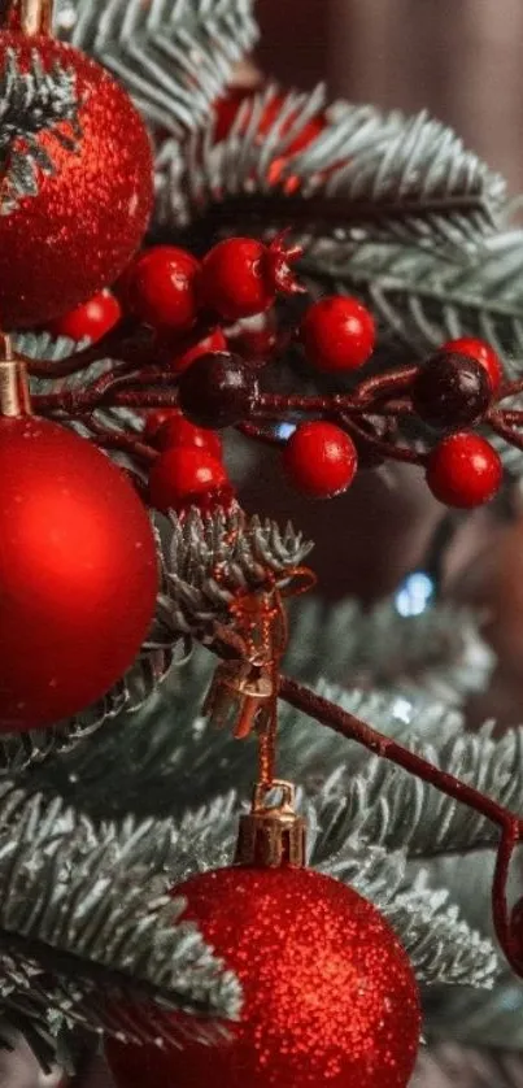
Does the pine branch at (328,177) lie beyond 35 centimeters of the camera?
yes
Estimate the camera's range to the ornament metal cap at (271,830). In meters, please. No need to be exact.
0.40 meters
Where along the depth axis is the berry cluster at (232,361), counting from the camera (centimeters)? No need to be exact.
38 centimeters
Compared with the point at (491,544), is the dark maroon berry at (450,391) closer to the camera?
yes
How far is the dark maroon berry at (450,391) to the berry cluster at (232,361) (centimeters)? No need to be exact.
4 centimeters
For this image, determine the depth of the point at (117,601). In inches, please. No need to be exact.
13 inches
